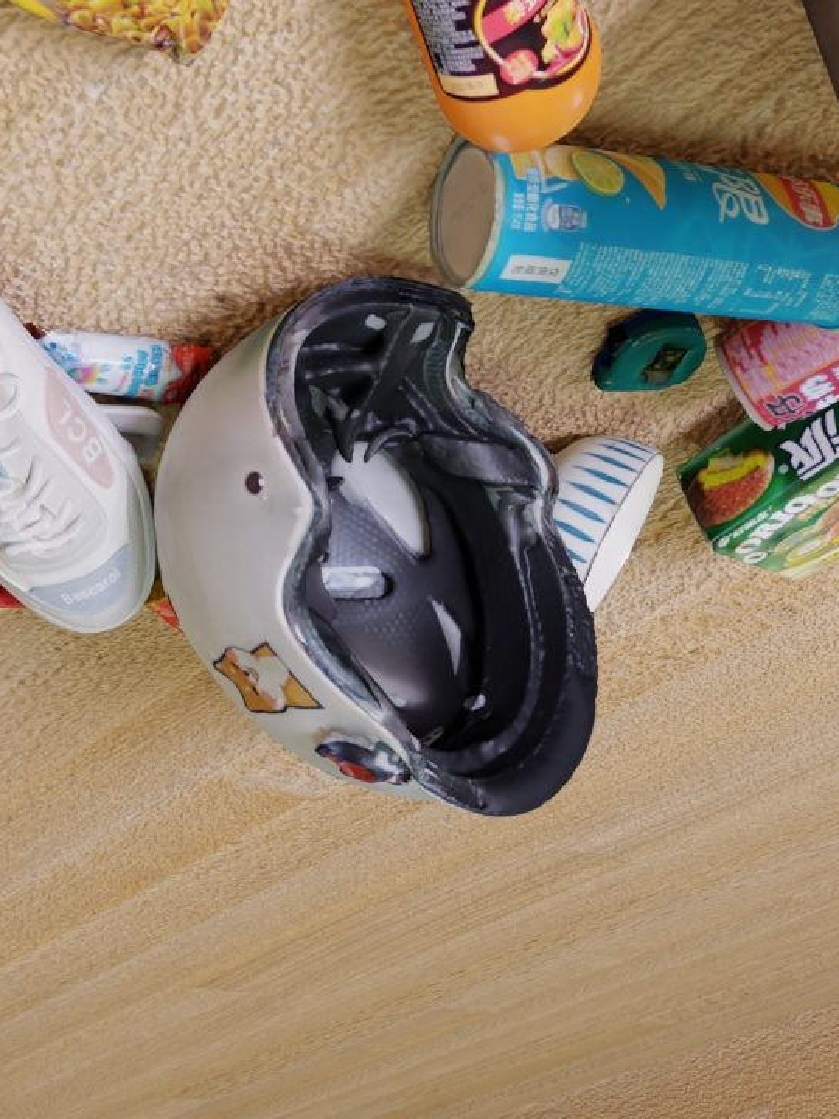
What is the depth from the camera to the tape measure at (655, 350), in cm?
77.0
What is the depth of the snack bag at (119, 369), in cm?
69.8
